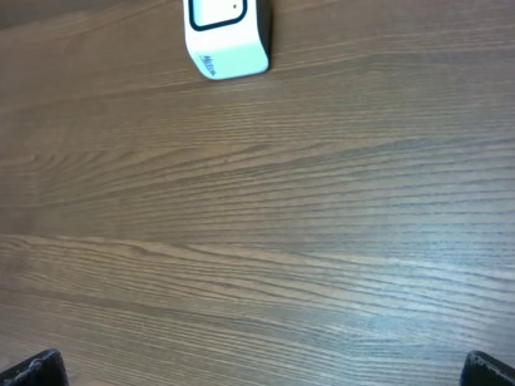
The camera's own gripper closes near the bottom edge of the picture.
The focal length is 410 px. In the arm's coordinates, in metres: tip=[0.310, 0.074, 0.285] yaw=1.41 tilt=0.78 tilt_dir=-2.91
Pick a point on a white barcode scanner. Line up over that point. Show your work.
White barcode scanner: at (227, 24)
Spot straight below the gripper: (377, 348)
Error right in the image: about -0.130 m
Error up in the image: about 0.338 m
Image right, in the arm's axes = (cos(yaw), sin(yaw)) = (cos(1.41), sin(1.41)) = (0.160, 0.987)
Image up, in the arm's axes = (-sin(yaw), cos(yaw)) = (-0.987, 0.160)
Move = error right * image right + error up * image up = -0.130 * (0.160, 0.987) + 0.338 * (-0.987, 0.160) = (-0.354, -0.074) m
Goal = tip + move = (0.310, 0.074) + (-0.354, -0.074) = (-0.044, 0.000) m
Length of the move = sqrt((-0.354)^2 + (-0.074)^2) = 0.362 m
Lined up before the move (within 0.02 m)? 0.362 >= 0.02, so no
